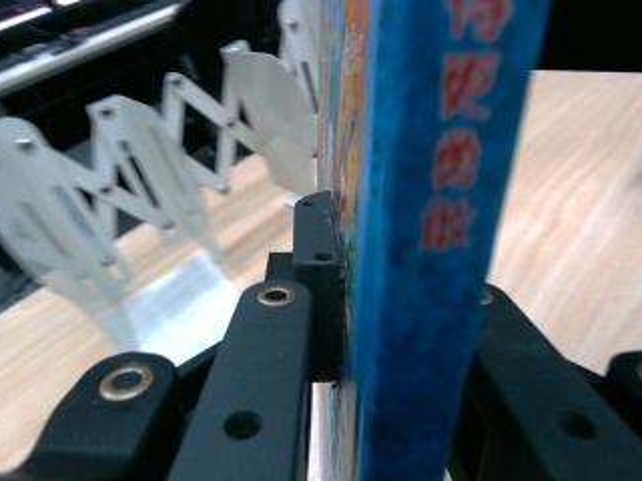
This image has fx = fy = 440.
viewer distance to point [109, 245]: 14.3 inches
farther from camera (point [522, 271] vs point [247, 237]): Point [247, 237]
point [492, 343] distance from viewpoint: 2.6 inches
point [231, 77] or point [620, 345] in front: Point [620, 345]
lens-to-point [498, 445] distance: 2.2 inches
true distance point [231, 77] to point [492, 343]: 14.4 inches
